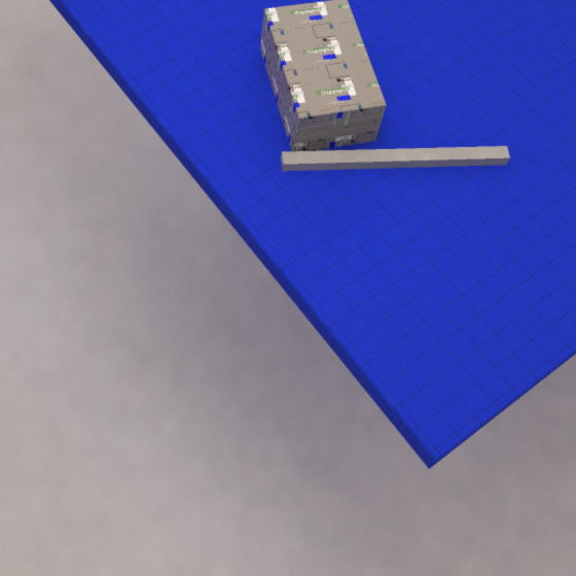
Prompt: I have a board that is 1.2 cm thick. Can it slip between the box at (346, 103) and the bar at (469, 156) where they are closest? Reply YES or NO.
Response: NO

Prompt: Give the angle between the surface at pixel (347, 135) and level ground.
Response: approximately 90°

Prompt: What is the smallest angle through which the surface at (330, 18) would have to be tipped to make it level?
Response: approximately 0°

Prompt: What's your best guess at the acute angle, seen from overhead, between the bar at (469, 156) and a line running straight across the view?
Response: approximately 6°

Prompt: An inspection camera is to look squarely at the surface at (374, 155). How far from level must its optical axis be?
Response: approximately 89°

